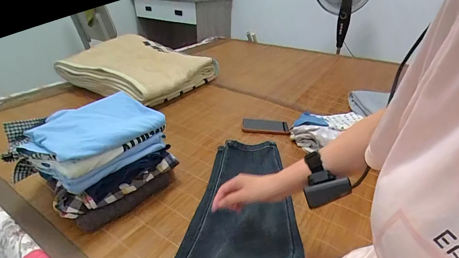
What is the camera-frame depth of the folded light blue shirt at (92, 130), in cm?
58.6
